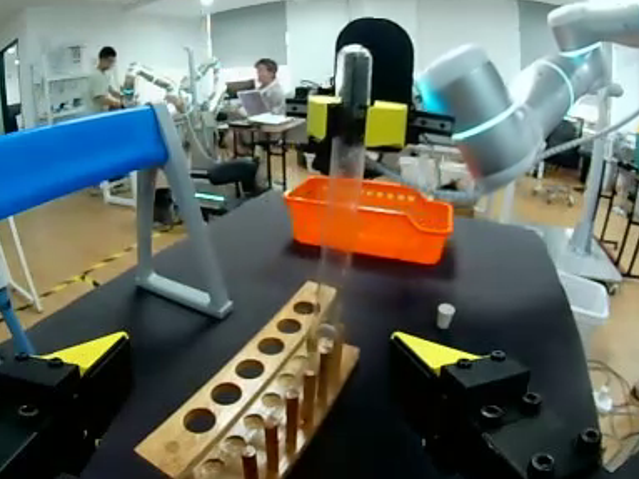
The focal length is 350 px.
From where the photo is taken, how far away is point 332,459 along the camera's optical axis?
0.264 m

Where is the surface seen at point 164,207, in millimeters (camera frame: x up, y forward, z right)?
(237, 2561, -1198)

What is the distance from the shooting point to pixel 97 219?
2699mm

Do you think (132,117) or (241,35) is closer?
(132,117)

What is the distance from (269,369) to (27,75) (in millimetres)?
5035

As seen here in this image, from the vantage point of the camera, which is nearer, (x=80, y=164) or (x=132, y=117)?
(x=80, y=164)

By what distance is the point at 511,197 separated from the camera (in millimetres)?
1717

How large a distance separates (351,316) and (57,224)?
125.09 inches

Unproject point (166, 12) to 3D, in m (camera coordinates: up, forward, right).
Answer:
(3.790, 4.607, -2.429)

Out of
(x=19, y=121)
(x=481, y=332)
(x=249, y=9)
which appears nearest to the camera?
(x=481, y=332)

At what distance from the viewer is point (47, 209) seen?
289.0 cm

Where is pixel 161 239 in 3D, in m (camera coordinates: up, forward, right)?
(-0.013, 2.392, -1.141)

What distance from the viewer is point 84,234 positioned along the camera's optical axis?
239.9 centimetres

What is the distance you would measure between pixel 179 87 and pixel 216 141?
61.4 centimetres

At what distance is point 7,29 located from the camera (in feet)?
9.354

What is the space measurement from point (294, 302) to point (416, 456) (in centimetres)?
18.7

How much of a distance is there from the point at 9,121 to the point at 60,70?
167.1cm

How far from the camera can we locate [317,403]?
304mm

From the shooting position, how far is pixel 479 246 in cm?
64.6

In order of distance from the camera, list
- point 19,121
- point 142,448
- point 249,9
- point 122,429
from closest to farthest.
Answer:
point 142,448
point 122,429
point 19,121
point 249,9

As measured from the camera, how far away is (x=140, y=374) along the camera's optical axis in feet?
1.090

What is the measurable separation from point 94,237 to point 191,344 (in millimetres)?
2535

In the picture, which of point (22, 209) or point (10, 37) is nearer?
point (22, 209)
